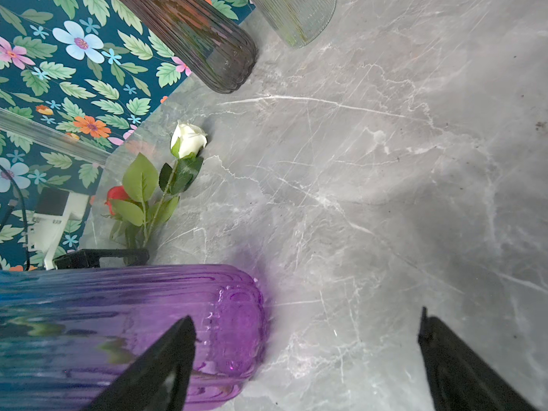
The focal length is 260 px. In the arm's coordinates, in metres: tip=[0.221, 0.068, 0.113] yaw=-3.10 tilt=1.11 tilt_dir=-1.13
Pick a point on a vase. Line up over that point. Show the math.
Vase: pixel (202, 37)
Spot straight below the gripper: (405, 331)
Offset right in the picture ≈ -0.184 m
Offset up in the picture ≈ 0.339 m
Picture right, in the arm's axes = (cos(yaw), sin(yaw)) = (cos(-3.10), sin(-3.10)) = (-0.999, -0.042)
Picture up, in the arm's axes = (-sin(yaw), cos(yaw)) = (0.042, -0.999)
Move = offset right * picture right + offset up * picture up = -0.184 * (-0.999, -0.042) + 0.339 * (0.042, -0.999) = (0.198, -0.331) m
Target = tip + move = (0.221, 0.068) + (0.198, -0.331) = (0.419, -0.263) m
Distance to move = sqrt(0.198^2 + (-0.331)^2) = 0.386 m
Lined up before the move (within 0.02 m)? 0.386 >= 0.02, so no
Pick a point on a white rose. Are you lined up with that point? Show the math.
White rose: pixel (192, 135)
Spot straight below the gripper: (405, 331)
Offset right in the picture ≈ -0.269 m
Offset up in the picture ≈ 0.254 m
Picture right, in the arm's axes = (cos(yaw), sin(yaw)) = (cos(-3.10), sin(-3.10)) = (-0.999, -0.042)
Picture up, in the arm's axes = (-sin(yaw), cos(yaw)) = (0.042, -0.999)
Move = offset right * picture right + offset up * picture up = -0.269 * (-0.999, -0.042) + 0.254 * (0.042, -0.999) = (0.279, -0.242) m
Target = tip + move = (0.221, 0.068) + (0.279, -0.242) = (0.500, -0.174) m
Distance to move = sqrt(0.279^2 + (-0.242)^2) = 0.369 m
Lined up (within 0.02 m)? 0.369 >= 0.02, so no
